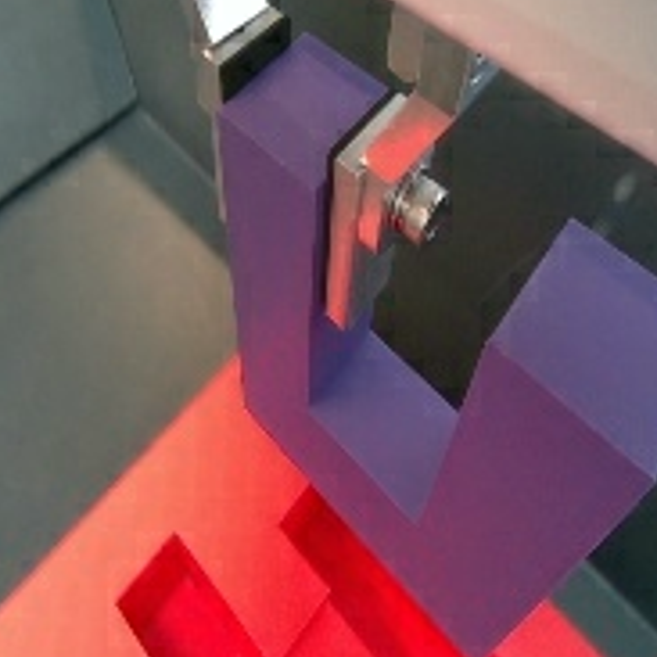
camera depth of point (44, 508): 11 inches.
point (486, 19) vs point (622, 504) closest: Point (486, 19).
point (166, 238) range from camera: 15 inches.
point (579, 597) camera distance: 12 inches.
